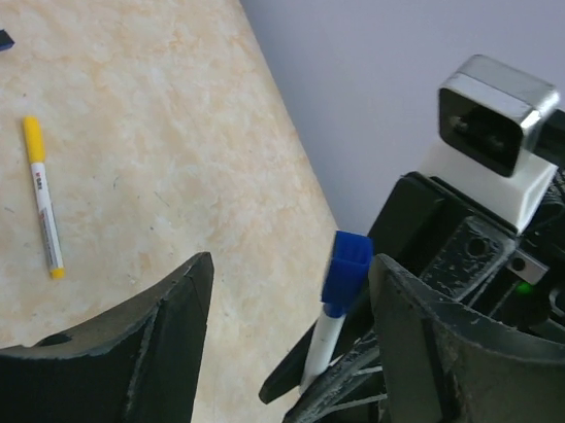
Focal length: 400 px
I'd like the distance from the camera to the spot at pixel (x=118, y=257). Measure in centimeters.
~38 centimeters

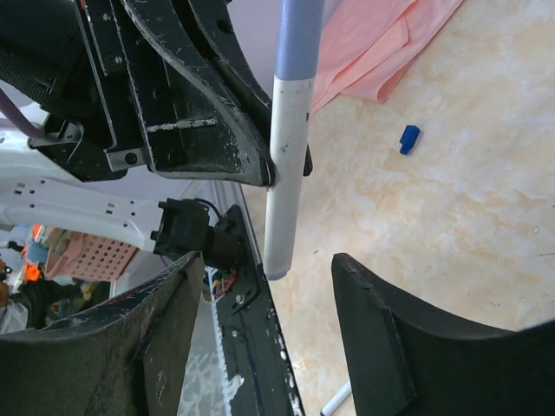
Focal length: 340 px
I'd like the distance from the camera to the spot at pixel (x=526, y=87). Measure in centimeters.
~32 centimeters

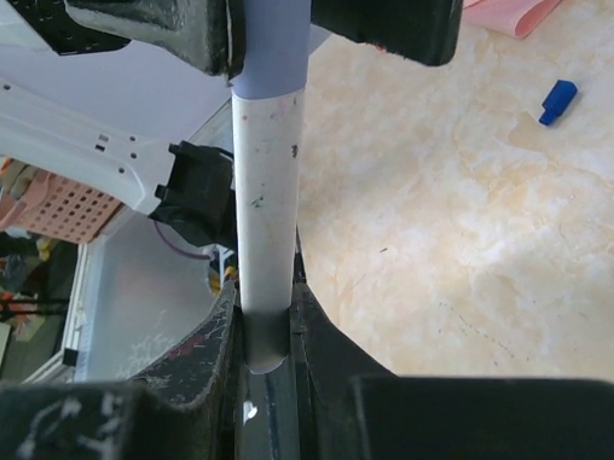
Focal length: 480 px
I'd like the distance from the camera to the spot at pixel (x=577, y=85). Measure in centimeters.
~36 centimeters

